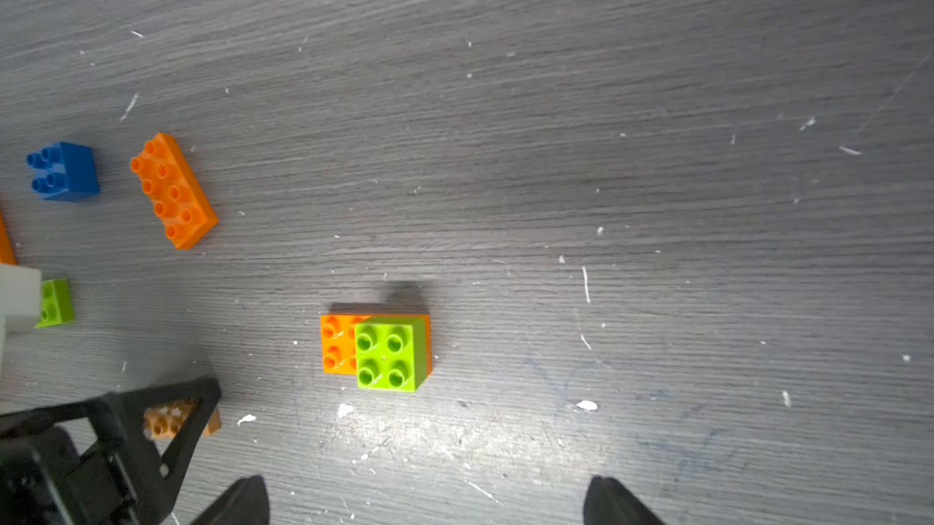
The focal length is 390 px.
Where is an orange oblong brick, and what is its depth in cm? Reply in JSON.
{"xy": [181, 208], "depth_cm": 24.9}
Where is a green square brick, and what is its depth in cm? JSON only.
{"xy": [390, 340], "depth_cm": 19.0}
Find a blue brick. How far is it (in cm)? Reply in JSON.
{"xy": [66, 181], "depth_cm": 26.2}
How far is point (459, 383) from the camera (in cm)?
21.2
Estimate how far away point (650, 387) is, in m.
0.18
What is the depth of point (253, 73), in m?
0.24
